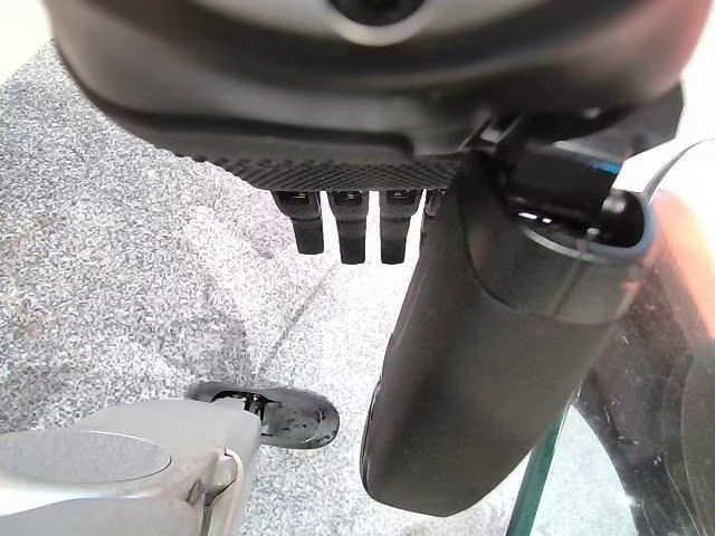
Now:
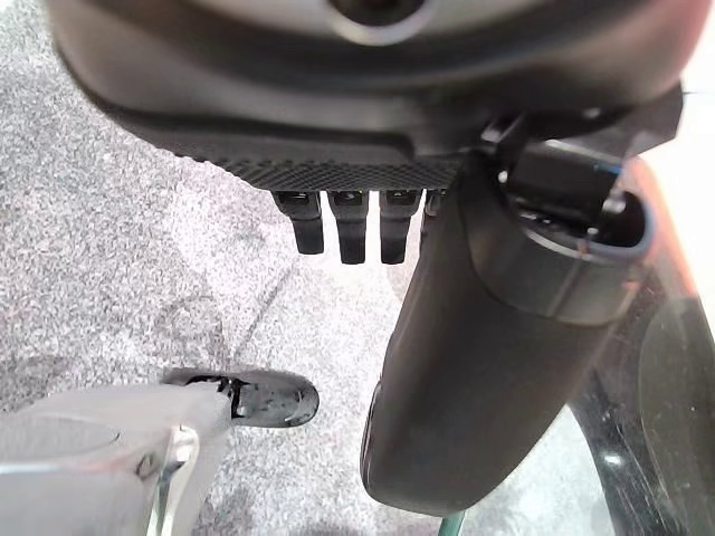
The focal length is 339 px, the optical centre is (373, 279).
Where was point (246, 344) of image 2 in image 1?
[271, 361]
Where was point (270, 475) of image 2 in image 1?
[288, 497]
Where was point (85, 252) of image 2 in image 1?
[124, 263]
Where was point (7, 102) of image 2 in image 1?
[61, 115]
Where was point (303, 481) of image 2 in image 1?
[319, 506]
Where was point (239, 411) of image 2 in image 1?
[263, 429]
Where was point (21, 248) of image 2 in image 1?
[64, 256]
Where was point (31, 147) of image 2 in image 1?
[81, 160]
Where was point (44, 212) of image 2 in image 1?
[88, 223]
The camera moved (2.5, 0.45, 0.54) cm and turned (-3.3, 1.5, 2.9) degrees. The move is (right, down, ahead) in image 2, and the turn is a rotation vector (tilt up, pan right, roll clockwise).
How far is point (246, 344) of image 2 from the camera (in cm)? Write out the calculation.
In image 1: (271, 361)
Lens distortion: small
Without the rotation = (271, 361) rotated by (3.3, -1.5, -2.9) degrees = (266, 346)
Disparity in x = 266 − 246 = 20 px
Pixels from centre = 266 − 373 = -107 px
Depth = (focal length × move right − pixels from centre × move ahead) ÷ disparity = (339 × 2.5 − (-107) × 0.54) ÷ 20 = (847.5 − (-57.78)) ÷ 20 = 905.28 ÷ 20 = 45.3 cm
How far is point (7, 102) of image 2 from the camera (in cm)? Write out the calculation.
In image 1: (61, 115)
Lens distortion: too large to triangulate
Depth ≈ 41.6 cm
